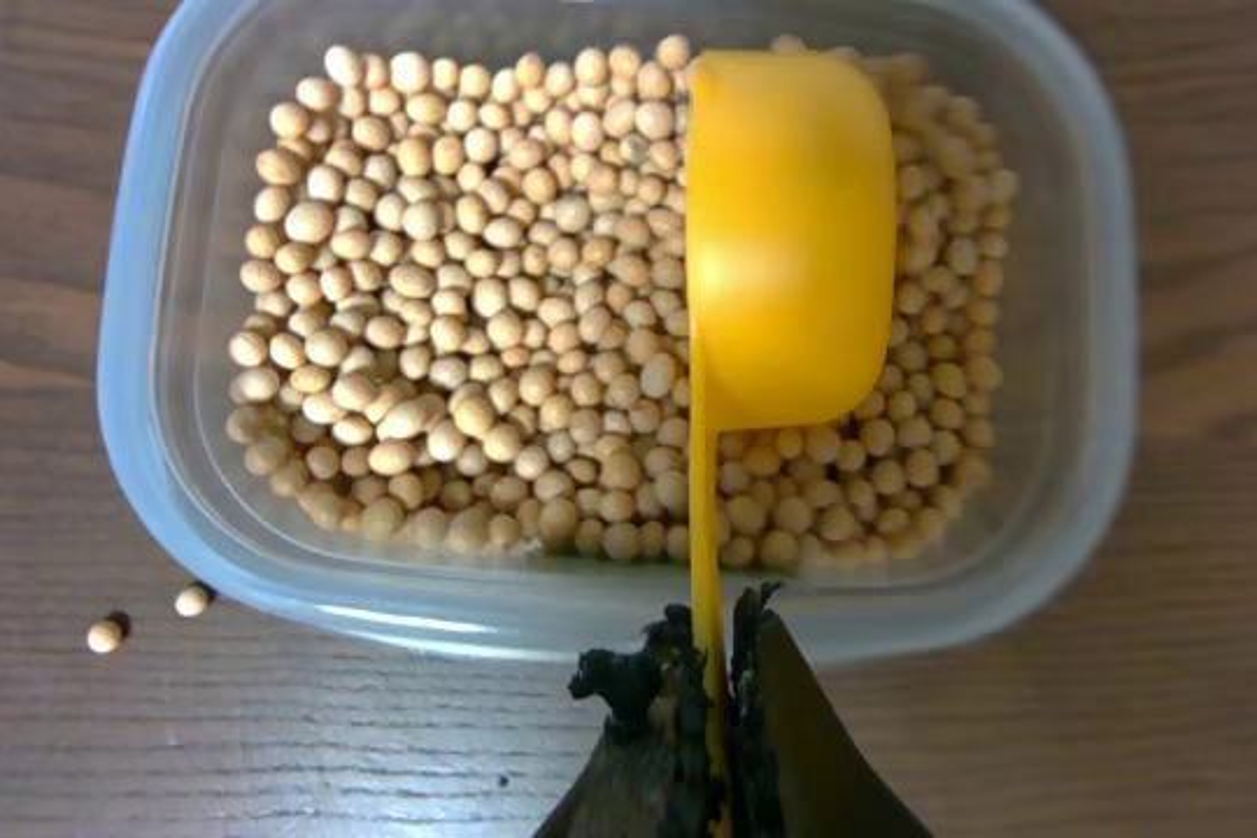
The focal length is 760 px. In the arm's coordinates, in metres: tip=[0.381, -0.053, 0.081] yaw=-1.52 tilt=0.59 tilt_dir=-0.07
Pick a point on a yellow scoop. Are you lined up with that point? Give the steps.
Yellow scoop: pixel (790, 201)
Where the gripper would land: (667, 617)
Offset right in the picture ≈ 0.013 m
Offset up in the picture ≈ 0.067 m
Picture right, in the arm's axes = (cos(yaw), sin(yaw)) = (cos(-1.52), sin(-1.52)) = (0.051, -0.999)
Picture up, in the arm's axes = (-sin(yaw), cos(yaw)) = (0.999, 0.051)
Move = offset right × picture right + offset up × picture up = 0.013 × (0.051, -0.999) + 0.067 × (0.999, 0.051) = (0.068, -0.010) m
Goal = tip + move = (0.381, -0.053) + (0.068, -0.010) = (0.449, -0.063) m
Length of the move = √(0.068² + (-0.010)²) = 0.069 m
Lined up (within 0.02 m)? 0.069 ≥ 0.02, so no
